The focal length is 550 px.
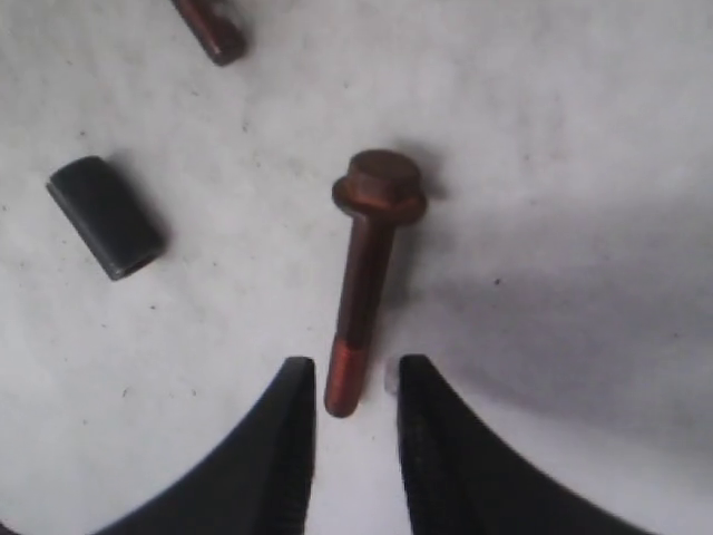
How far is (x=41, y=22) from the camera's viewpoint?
15.6cm

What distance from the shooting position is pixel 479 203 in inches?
4.50

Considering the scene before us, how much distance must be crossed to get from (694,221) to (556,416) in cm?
5.3

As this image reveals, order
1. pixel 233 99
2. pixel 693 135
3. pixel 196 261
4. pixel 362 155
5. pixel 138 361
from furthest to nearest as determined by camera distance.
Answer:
pixel 138 361 > pixel 196 261 > pixel 233 99 > pixel 362 155 > pixel 693 135

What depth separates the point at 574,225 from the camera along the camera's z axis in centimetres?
10.7

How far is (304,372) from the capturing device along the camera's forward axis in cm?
10.5

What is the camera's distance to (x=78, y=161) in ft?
0.503

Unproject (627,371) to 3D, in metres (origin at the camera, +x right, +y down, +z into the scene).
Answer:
(0.055, 0.026, 0.112)

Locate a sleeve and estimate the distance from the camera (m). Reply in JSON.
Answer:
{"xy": [106, 214], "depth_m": 0.153}

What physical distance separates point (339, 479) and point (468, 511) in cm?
11.2

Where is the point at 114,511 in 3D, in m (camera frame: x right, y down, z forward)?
(-0.109, 0.120, 0.246)

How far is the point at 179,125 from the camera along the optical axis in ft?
0.479

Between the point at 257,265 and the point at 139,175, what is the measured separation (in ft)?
0.149

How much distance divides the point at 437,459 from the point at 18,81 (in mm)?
169

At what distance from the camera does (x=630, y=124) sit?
96 millimetres

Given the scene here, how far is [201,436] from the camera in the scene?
0.193m

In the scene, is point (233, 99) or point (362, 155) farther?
point (233, 99)

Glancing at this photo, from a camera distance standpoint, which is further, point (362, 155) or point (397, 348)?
point (397, 348)
